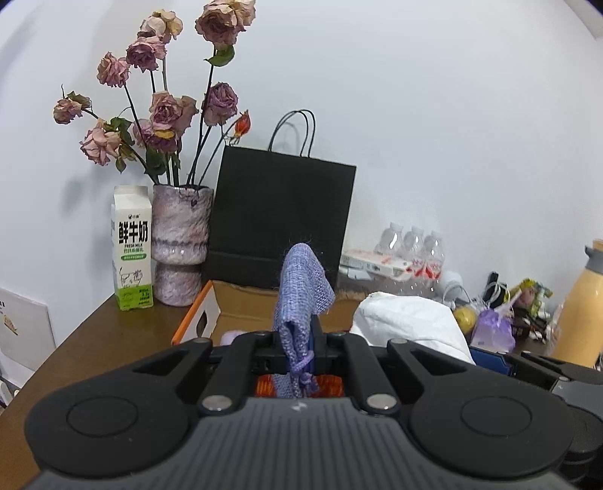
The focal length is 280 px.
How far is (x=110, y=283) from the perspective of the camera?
620 millimetres

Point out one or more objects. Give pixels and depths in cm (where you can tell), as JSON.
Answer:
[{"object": "milk carton", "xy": [132, 248], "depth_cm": 45.6}, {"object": "black paper bag", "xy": [283, 218], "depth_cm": 52.6}, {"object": "open cardboard box", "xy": [241, 305], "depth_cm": 54.0}, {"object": "brown table", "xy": [94, 339], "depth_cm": 35.7}, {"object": "purple woven drawstring pouch", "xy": [301, 297]}]

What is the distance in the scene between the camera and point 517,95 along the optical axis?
620 millimetres

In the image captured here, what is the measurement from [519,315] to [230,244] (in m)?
0.882

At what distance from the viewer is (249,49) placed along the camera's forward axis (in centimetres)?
53.2

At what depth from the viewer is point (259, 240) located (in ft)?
1.740

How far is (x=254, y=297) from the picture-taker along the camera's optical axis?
1.764 feet

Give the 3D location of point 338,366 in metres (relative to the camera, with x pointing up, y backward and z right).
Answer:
(-0.042, -0.098, 0.014)

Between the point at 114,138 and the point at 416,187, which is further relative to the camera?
the point at 416,187

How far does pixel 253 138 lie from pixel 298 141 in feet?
0.335

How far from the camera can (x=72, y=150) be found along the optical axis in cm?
52.3

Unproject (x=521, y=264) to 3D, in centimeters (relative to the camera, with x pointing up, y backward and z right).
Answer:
(-4.5, -76.6, 77.7)

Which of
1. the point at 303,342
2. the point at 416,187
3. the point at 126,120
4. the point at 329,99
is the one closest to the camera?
the point at 303,342

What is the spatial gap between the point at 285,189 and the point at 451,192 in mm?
466

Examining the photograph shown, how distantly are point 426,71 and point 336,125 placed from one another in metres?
0.318

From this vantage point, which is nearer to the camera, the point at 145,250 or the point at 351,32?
the point at 145,250

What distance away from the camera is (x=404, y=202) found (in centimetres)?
66.6

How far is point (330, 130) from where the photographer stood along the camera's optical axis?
605 mm
